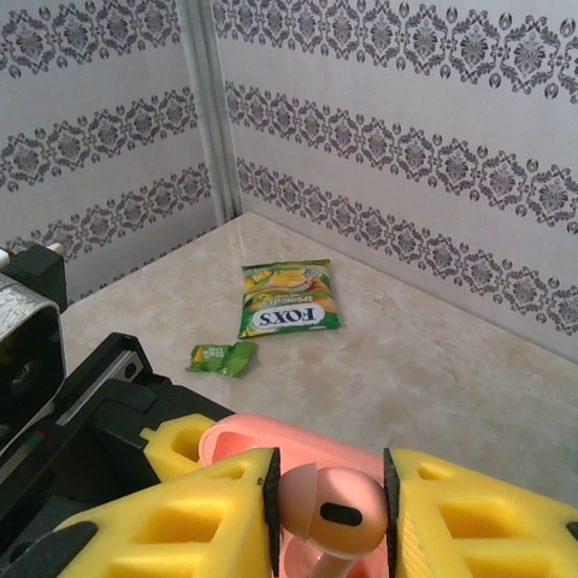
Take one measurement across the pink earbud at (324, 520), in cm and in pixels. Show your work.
True size ≈ 2.0 cm
Edge pixels: (281, 520), (387, 520)
Size in the image = 387 − 281 = 106 px
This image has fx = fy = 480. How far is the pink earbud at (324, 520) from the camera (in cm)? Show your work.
Depth = focal length × true size / size in the image = 480 × 2.0 / 106 = 9.1 cm
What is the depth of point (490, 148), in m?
0.540
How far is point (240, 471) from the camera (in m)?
0.081
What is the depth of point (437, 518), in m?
0.064
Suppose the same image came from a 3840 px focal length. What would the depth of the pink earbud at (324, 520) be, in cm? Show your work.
Depth = focal length × true size / size in the image = 3840 × 2.0 / 106 = 72.5 cm
